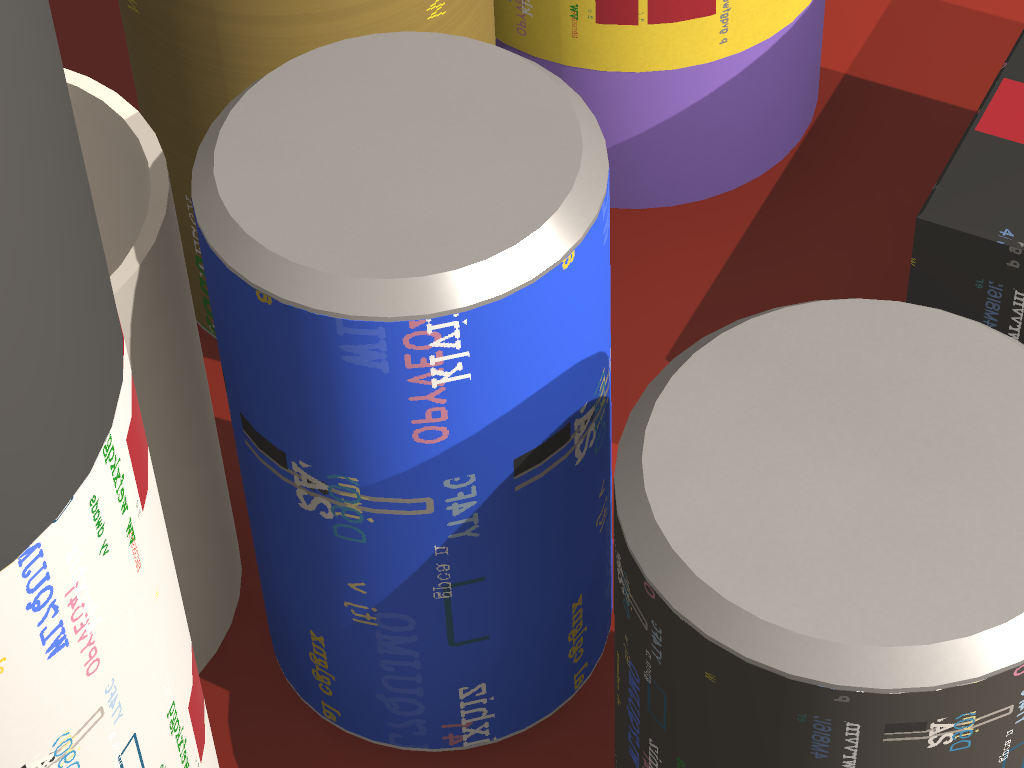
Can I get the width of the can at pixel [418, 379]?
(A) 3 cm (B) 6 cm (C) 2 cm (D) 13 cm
B
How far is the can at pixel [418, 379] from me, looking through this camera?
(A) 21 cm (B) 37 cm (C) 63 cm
B
